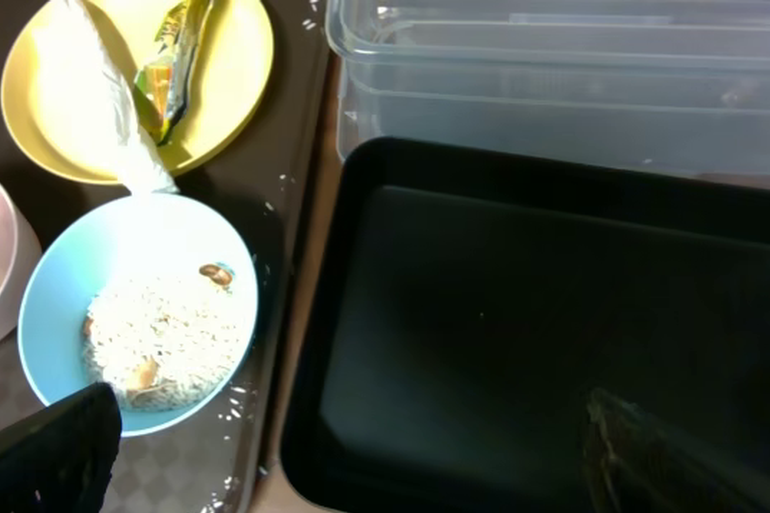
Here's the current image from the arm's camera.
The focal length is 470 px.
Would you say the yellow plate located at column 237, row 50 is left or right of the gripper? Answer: left
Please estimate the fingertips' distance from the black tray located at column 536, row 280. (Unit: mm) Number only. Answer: 203
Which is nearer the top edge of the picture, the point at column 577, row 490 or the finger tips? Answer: the finger tips
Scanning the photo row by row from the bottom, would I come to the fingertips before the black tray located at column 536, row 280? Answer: yes
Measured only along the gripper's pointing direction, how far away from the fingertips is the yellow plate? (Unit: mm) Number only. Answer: 272
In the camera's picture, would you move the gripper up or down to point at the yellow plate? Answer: up
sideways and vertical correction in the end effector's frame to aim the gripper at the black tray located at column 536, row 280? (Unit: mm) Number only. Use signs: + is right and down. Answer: [109, 51]
